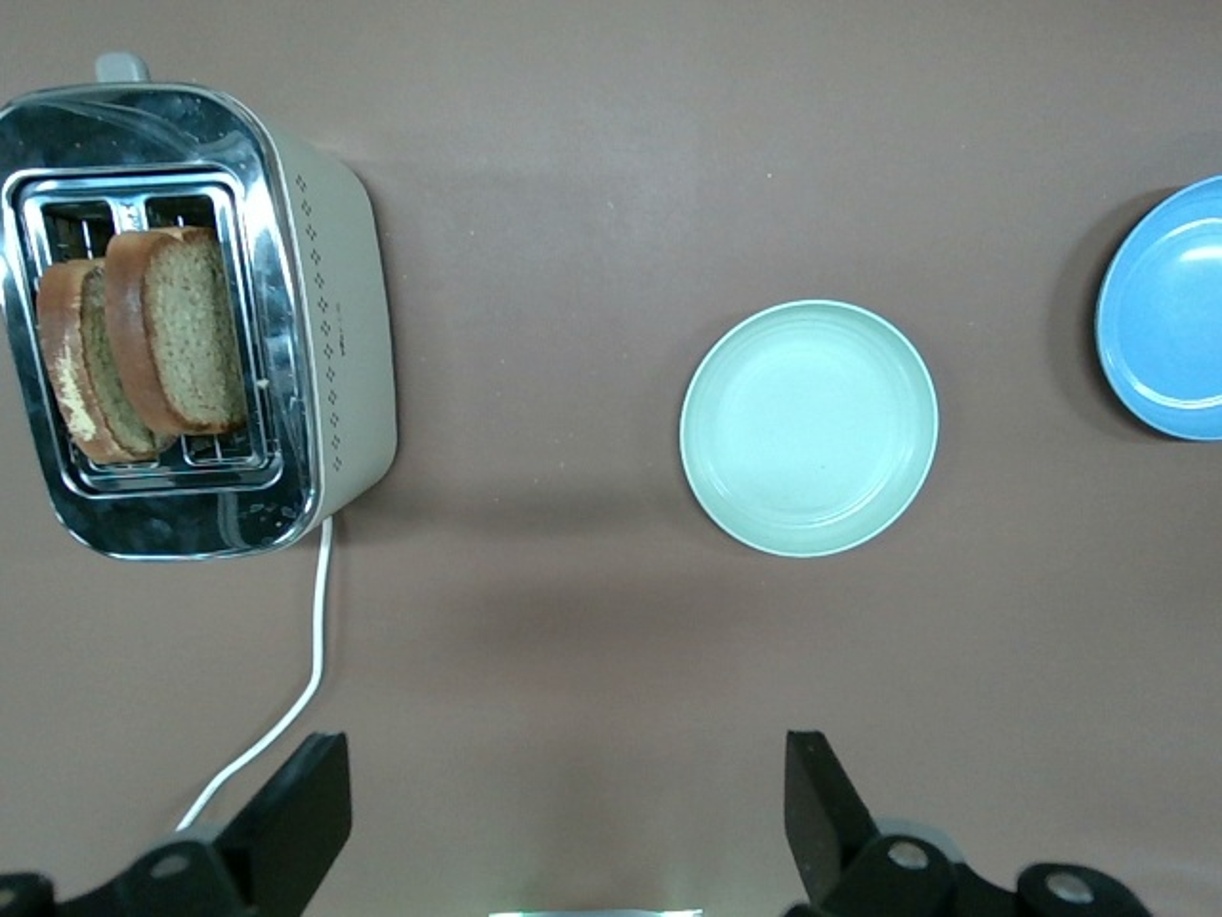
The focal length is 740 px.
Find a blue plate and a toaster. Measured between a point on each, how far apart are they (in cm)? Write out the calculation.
Blue plate: pixel (1159, 297), depth ≈ 56.4 cm
Toaster: pixel (117, 153), depth ≈ 36.8 cm
Difference in the image plane ≈ 66.9 cm
Depth difference = 56.4 - 36.8 = 19.6 cm
Total distance = sqrt(difference in the image plane^2 + depth difference^2) = sqrt(66.9^2 + 19.6^2) = 69.7 cm
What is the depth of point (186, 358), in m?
0.374
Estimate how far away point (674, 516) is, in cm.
59.9
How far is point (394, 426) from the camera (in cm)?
55.8
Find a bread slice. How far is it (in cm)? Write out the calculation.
Location: (172, 325)
Opposite edges: (158, 230), (187, 433)
Size in the image = sqrt((187 - 158)^2 + (433 - 230)^2) = 205 px
True size ≈ 9.9 cm
Distance = focal length * true size / size in the image = 740 * 9.9 / 205 = 35.7 cm
